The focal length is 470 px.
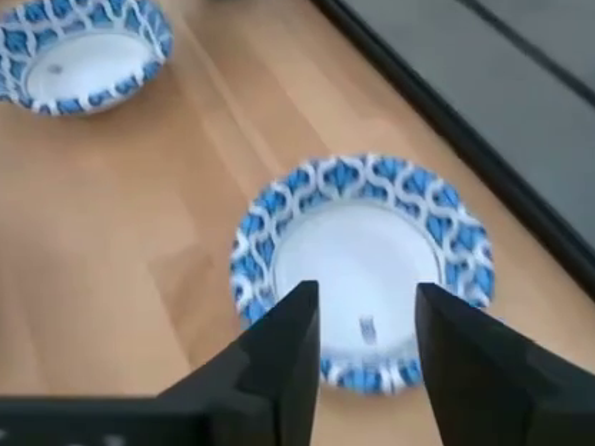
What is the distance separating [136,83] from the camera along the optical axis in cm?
43.5

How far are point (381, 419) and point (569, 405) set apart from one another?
270 millimetres

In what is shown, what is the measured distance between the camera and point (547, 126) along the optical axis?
164.8 cm

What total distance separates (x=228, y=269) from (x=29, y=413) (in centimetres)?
33.6

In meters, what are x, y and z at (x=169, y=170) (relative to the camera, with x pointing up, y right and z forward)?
(0.047, -0.115, 0.425)

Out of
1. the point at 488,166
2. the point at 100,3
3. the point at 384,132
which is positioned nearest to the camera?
the point at 488,166

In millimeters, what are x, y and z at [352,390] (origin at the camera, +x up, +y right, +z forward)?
(-114, 38, 309)

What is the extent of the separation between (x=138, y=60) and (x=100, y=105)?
101mm

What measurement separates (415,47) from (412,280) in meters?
1.78

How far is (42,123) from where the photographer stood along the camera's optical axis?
46.2 cm

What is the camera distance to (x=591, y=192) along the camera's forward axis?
1.48m

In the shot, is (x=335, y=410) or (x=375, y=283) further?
(x=375, y=283)

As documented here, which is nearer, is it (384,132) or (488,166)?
(488,166)

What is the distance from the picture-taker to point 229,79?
19.39 inches

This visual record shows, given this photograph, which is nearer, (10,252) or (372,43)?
(10,252)

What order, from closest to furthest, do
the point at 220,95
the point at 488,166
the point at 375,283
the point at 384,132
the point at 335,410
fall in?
the point at 335,410
the point at 375,283
the point at 488,166
the point at 384,132
the point at 220,95

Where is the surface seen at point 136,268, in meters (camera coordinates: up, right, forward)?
(-0.036, -0.127, 0.371)

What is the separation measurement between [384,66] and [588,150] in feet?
4.75

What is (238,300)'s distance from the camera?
31.2 cm

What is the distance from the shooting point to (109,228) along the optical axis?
39.2cm

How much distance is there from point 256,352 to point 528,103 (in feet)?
6.32

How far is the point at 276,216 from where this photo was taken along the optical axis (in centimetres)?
35.9

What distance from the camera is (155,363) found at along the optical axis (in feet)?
1.07
